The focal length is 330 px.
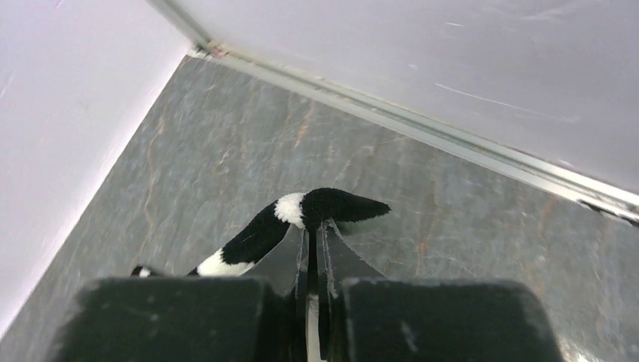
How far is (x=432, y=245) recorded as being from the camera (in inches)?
12.72

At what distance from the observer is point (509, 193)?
30.9 cm

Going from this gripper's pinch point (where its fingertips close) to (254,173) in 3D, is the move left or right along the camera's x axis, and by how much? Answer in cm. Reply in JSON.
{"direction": "left", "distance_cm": 8.5}

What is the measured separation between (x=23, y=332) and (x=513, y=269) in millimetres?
735

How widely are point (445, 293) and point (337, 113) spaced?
1.310 feet

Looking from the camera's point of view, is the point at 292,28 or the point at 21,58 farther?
the point at 21,58

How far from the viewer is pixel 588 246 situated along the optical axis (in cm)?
27.2

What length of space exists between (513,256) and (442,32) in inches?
8.02

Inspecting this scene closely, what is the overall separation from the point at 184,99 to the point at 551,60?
51.9cm

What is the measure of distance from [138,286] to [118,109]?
25.50 inches

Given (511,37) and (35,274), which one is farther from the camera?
(35,274)

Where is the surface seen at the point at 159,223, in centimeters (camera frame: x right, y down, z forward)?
(-23.9, 6.2, 48.9)

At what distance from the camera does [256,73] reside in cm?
50.4

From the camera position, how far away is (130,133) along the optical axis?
0.590 metres

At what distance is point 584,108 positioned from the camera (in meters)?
0.236

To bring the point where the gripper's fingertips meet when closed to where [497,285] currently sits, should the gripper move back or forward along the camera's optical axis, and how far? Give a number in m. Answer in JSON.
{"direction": "back", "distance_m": 0.116}

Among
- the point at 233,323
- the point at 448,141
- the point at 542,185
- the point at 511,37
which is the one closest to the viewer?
the point at 233,323

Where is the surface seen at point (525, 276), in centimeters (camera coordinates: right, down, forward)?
(18.2, 8.2, 28.3)

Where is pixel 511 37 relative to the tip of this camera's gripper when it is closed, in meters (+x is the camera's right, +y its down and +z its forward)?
(0.130, -0.113, 0.064)

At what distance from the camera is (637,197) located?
0.286m

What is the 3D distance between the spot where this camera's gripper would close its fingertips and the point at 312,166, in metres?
0.263

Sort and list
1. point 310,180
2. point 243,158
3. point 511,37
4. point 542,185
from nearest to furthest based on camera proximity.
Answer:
point 511,37
point 542,185
point 310,180
point 243,158

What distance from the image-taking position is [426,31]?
0.836 ft

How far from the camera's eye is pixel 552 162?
0.321 metres

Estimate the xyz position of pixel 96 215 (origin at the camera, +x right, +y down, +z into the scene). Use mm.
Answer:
(-384, 57, 559)

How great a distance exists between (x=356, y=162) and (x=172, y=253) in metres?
0.291

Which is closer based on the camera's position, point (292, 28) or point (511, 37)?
point (511, 37)
